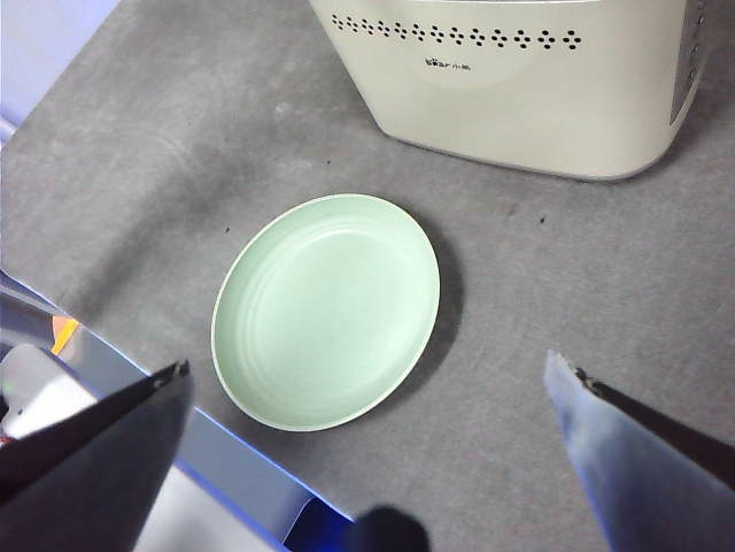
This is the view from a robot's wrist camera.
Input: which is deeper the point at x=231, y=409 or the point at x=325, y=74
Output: The point at x=325, y=74.
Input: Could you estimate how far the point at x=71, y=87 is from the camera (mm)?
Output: ~753 mm.
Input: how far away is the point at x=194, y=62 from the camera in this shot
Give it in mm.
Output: ~664 mm.
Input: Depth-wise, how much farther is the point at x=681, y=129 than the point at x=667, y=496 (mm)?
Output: ~293 mm.
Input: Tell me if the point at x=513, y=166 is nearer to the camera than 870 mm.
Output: Yes.
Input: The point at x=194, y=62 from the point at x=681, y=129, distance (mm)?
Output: ~561 mm.
